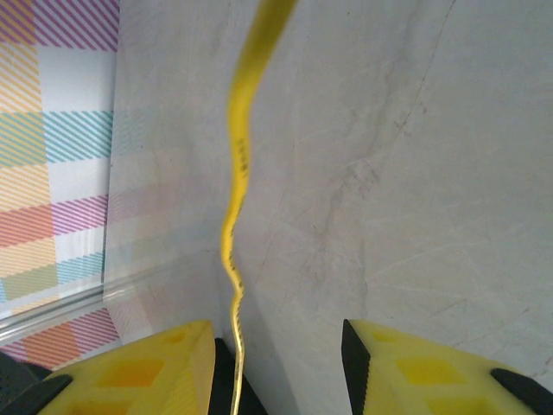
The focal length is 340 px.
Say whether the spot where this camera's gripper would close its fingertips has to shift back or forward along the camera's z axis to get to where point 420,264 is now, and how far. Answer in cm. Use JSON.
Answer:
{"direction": "forward", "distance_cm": 8.0}

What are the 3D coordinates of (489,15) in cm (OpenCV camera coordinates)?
(8.3, -7.4, 12.9)

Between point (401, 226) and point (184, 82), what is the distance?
229 mm

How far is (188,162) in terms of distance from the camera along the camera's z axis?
0.329 meters

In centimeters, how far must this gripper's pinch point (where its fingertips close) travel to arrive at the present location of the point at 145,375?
3.6

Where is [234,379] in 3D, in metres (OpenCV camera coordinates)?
(-0.037, 0.168, 0.332)

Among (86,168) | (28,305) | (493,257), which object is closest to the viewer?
(493,257)

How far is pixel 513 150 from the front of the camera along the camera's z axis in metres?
0.132

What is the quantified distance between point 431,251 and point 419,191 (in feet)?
0.099

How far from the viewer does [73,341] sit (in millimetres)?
742

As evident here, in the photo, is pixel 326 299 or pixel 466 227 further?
pixel 326 299

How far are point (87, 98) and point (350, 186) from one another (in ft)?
1.327

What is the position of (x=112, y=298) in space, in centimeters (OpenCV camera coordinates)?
(-33.5, 18.9, 70.7)

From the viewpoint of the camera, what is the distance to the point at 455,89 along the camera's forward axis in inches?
5.63

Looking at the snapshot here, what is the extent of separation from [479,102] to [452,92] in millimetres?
12

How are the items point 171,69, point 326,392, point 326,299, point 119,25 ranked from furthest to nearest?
1. point 119,25
2. point 171,69
3. point 326,392
4. point 326,299

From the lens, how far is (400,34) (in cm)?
15.5

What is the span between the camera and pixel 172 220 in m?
0.389

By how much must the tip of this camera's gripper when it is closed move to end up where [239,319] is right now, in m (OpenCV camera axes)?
(-0.033, 0.071, 0.231)

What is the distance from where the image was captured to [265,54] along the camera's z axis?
0.221 metres

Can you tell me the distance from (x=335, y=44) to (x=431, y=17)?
0.051 meters

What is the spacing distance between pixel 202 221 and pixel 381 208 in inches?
7.86

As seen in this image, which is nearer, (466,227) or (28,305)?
(466,227)

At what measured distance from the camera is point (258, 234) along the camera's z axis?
0.270 m

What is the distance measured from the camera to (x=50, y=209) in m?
0.550

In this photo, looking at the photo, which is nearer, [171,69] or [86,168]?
[171,69]

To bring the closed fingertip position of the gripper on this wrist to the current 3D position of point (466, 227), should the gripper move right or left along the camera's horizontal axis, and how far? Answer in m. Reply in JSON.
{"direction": "right", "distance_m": 0.086}
